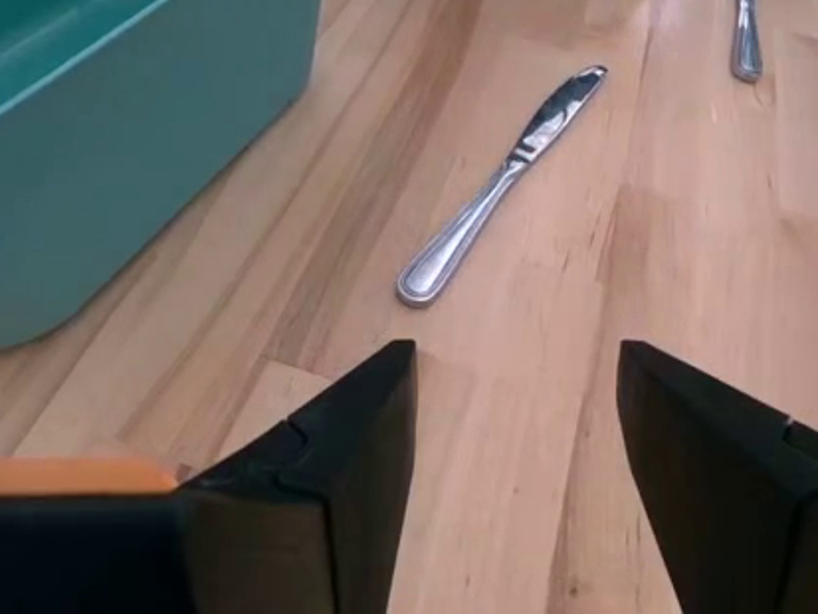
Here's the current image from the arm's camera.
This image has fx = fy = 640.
If a pan meant to centre the teal bin at (2, 38) went the right way but far too far, which edge of the view would the teal bin at (2, 38) drift toward, left or right?
Answer:
right
Sorting the image centre and the blade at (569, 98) by x descending, which comes first, the object or the centre?
Answer:
the object
